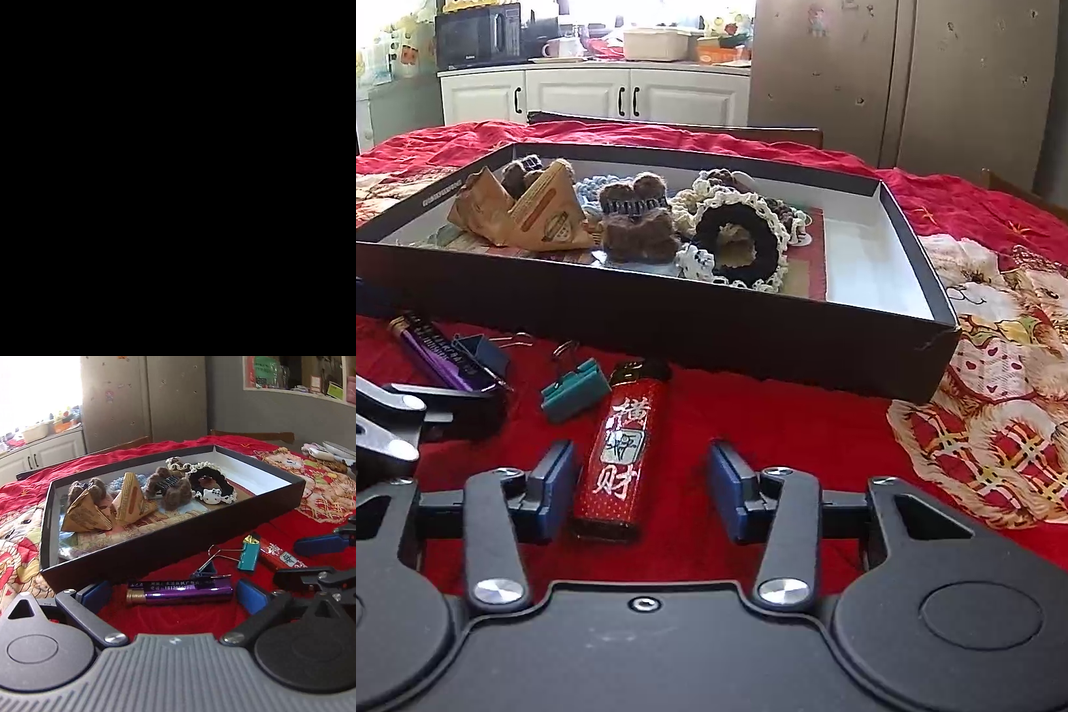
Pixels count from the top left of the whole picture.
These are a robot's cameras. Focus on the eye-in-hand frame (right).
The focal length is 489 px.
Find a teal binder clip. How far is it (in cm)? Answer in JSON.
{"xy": [575, 387], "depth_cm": 18.5}
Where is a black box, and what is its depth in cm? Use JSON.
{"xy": [712, 325], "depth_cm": 19.9}
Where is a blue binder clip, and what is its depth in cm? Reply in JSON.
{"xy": [480, 350], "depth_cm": 20.6}
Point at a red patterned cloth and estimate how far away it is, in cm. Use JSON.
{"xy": [1038, 337], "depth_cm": 23.2}
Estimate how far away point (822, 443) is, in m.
0.17
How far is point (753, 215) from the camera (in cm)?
27.0
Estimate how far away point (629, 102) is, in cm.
169.0
